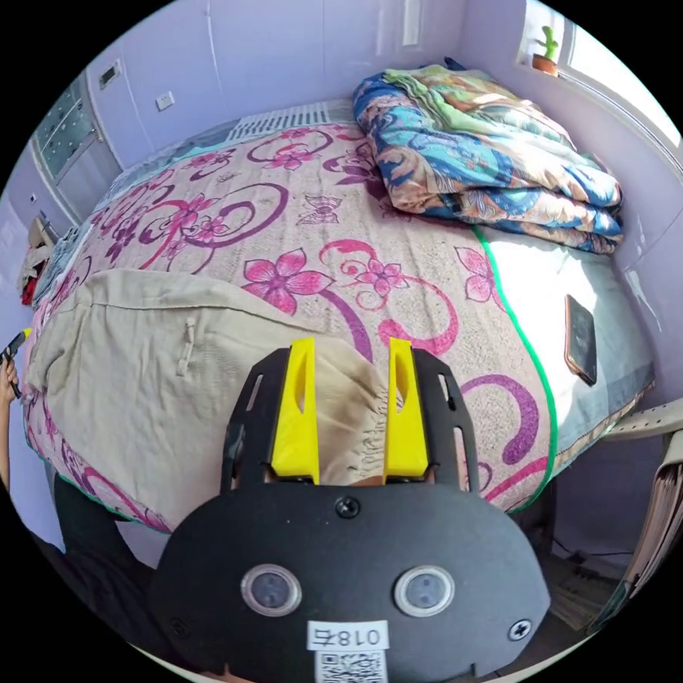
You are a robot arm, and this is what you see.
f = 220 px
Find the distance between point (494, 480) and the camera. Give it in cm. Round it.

Approximately 17 cm.

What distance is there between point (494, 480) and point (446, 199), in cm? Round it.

That's roughly 40 cm.

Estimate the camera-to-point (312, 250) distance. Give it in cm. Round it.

The depth is 30 cm.

